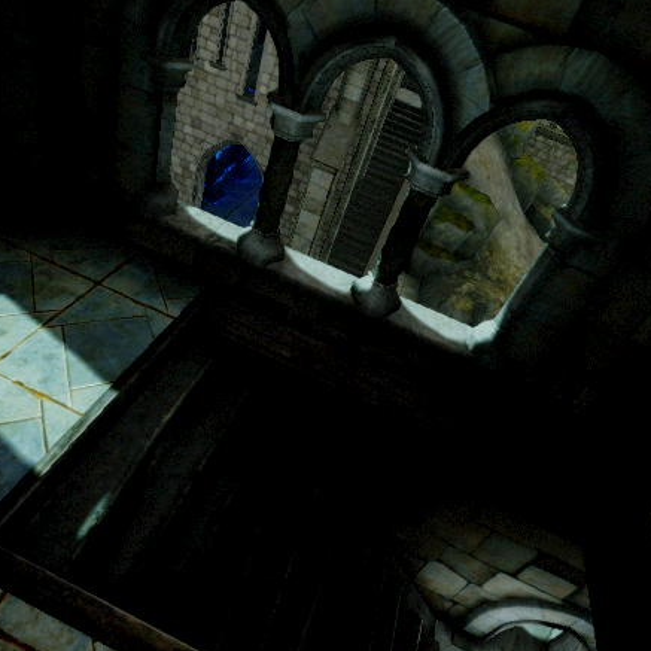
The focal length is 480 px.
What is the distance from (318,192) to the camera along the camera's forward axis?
15.0 m

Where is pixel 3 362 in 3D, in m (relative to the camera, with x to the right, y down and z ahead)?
(-1.89, 0.20, 2.83)

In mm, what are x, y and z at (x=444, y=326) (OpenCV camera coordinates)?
(916, -6, 3687)

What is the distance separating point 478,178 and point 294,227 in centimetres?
1098

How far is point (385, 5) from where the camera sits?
234cm

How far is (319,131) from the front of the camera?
1484 cm

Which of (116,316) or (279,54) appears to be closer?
(279,54)

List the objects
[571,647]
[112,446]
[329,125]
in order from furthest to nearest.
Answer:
[329,125], [571,647], [112,446]

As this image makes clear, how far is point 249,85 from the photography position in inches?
626

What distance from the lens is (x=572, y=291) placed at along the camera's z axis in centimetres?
300

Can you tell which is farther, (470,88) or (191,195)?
(191,195)

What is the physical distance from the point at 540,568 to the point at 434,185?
3.76m

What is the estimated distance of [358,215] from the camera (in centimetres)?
1915

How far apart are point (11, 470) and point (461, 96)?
3.03 meters

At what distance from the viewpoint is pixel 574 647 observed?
531 centimetres

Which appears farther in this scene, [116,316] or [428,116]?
[116,316]

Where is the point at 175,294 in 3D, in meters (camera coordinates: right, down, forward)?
(-1.15, -0.25, 3.63)

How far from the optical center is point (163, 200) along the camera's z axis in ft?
11.8

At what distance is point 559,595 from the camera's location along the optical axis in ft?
15.7

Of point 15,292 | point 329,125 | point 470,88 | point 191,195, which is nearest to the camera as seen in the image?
point 470,88

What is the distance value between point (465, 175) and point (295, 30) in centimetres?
131

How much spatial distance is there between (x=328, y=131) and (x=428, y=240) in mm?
8975

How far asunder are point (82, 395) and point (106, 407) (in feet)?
0.50
